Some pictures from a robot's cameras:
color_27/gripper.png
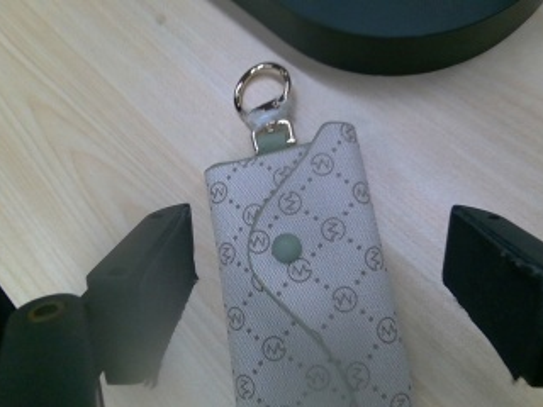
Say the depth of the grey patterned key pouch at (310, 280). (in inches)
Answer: Approx. 5.0 inches
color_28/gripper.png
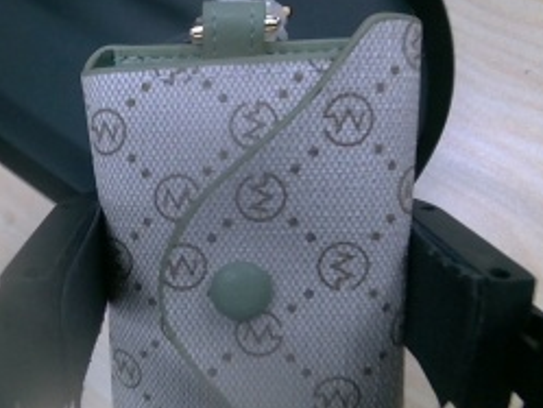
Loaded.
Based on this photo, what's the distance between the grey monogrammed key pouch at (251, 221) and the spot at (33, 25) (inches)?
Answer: Approx. 7.4 inches
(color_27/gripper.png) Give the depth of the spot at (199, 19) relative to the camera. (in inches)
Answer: Approx. 7.4 inches
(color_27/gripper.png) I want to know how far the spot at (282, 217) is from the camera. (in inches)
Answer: Approx. 5.3 inches
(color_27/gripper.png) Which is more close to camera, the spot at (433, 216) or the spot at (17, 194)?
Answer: The spot at (433, 216)
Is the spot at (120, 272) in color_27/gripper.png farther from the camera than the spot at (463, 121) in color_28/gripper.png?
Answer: No
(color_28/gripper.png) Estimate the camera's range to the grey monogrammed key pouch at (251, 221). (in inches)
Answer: Approx. 3.1 inches
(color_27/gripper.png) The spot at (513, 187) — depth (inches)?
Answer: Approx. 5.6 inches
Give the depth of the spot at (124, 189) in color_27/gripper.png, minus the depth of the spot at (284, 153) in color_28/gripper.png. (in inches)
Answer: 4.1 inches
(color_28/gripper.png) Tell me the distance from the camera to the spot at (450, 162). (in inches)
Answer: Approx. 7.7 inches
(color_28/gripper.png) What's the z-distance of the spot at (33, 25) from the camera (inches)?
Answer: Approx. 8.1 inches
